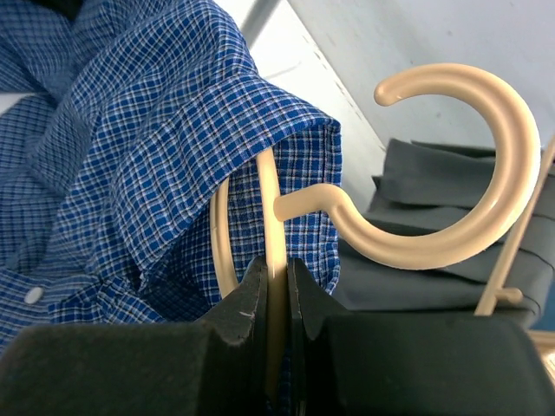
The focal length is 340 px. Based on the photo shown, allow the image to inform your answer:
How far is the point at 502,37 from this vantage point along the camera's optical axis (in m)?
0.474

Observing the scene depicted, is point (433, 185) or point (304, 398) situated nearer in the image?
point (304, 398)

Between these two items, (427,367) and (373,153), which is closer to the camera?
(427,367)

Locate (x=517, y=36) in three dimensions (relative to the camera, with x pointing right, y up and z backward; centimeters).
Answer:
(33.3, 24.1, -46.3)

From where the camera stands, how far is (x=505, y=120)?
0.097 meters

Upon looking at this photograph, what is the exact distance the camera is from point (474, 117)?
1.815ft

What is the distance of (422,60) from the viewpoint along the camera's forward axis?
564 millimetres

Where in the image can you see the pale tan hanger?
(517, 156)

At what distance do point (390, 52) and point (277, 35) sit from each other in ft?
0.706

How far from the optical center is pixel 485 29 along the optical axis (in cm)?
48.4

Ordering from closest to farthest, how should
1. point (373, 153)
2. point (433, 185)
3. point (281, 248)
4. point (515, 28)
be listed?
point (281, 248) < point (433, 185) < point (515, 28) < point (373, 153)

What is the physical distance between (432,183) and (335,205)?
0.935ft

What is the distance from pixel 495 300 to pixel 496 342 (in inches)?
10.17

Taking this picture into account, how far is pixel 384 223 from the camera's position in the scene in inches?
14.90

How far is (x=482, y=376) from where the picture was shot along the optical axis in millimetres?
29

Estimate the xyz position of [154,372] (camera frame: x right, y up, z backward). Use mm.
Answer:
(-11, -15, -30)

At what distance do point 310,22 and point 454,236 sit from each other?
69.8 centimetres

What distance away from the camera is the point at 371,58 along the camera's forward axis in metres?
0.626
